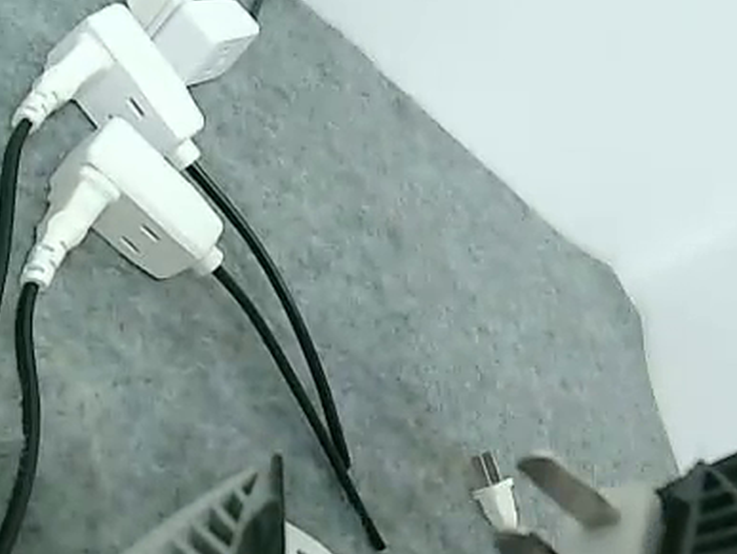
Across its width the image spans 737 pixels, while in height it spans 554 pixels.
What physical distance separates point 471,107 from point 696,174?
224 mm

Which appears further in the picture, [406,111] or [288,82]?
[406,111]

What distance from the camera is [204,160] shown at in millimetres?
354

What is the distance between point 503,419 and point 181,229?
255 millimetres

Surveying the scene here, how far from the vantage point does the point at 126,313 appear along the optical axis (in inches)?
10.91

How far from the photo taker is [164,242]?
27.6cm

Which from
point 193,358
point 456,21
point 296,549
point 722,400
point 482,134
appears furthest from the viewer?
point 722,400

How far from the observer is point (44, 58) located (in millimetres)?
303

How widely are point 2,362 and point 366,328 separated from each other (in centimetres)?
19.0

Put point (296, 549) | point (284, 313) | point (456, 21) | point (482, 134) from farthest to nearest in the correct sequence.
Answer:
point (482, 134), point (456, 21), point (284, 313), point (296, 549)

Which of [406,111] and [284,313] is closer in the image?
[284,313]

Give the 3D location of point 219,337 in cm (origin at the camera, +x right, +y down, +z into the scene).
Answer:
(-5.4, 2.2, 30.9)

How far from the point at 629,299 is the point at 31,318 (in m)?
0.650

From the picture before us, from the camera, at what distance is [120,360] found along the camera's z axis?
0.870ft

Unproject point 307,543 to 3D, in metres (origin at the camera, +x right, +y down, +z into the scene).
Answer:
(-0.019, 0.083, 0.262)

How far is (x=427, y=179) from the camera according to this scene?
0.538 meters

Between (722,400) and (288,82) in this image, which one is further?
(722,400)

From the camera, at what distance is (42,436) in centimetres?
23.0

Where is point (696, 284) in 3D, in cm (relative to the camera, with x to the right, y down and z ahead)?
(29.4, 0.7, 77.2)

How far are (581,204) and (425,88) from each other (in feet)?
0.651

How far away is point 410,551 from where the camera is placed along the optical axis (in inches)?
13.44

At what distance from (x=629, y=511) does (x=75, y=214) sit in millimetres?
186

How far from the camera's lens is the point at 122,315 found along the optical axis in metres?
0.275
